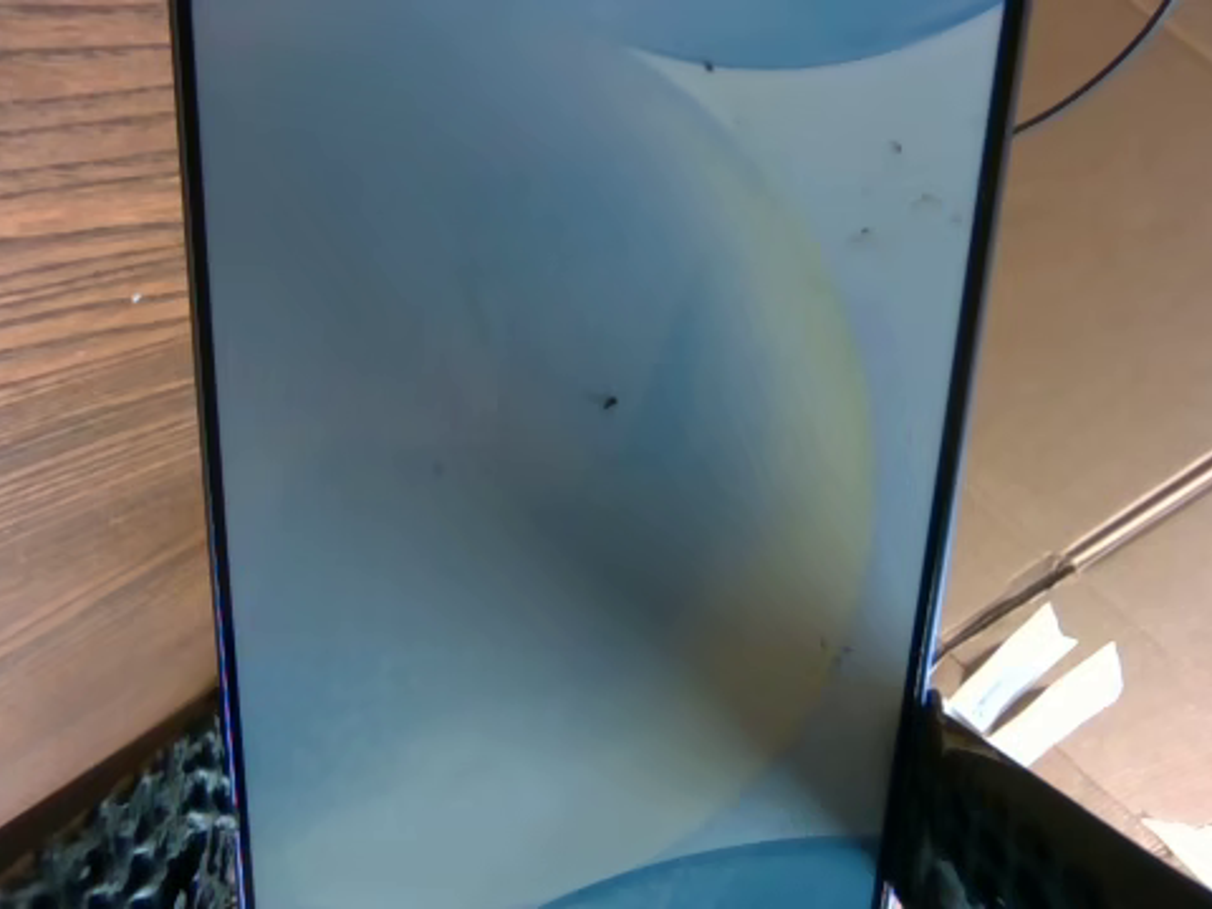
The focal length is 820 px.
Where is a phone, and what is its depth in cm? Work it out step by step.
Pixel: (592, 225)
Opposite edges: (205, 454), (958, 454)
Apparent size = 958 - 205 = 753 px
Real size ≈ 7.3 cm
Depth = focal length × real size / apparent size = 820 × 7.3 / 753 = 7.9 cm
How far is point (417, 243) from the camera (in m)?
0.073
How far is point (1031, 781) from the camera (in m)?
0.073
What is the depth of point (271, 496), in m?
0.081
